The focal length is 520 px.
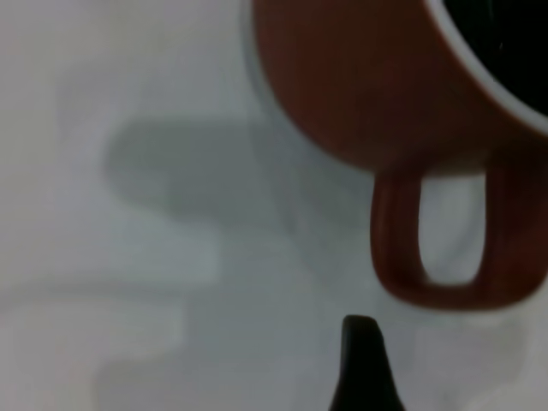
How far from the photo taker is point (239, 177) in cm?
18.2

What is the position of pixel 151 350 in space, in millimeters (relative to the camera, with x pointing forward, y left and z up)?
(180, 41, -48)

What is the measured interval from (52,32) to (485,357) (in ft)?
0.669

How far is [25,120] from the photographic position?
0.161 meters

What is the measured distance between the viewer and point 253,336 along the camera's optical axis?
19.0cm

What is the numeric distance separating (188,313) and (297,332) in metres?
0.042

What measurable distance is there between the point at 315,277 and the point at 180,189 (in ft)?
0.197

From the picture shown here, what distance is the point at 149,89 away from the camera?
6.70 inches

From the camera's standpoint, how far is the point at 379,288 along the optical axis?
20.3cm

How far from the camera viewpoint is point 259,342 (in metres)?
0.191

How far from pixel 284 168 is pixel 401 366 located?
0.306 ft

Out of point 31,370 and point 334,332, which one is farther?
point 334,332

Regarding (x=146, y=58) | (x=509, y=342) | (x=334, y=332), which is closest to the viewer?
(x=146, y=58)

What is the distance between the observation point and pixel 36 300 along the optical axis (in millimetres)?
168

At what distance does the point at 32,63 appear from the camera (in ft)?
0.526

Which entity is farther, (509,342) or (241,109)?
(509,342)

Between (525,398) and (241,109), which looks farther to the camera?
(525,398)

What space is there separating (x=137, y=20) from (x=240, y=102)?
0.041m

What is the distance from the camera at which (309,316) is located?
195 millimetres

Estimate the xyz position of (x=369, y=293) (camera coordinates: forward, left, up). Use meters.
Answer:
(0.201, -0.039, -0.032)

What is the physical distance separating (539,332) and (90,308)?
0.185 meters

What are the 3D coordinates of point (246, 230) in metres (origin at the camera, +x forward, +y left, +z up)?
(0.185, 0.008, -0.007)

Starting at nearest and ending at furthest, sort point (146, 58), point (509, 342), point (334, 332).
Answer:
point (146, 58) < point (334, 332) < point (509, 342)
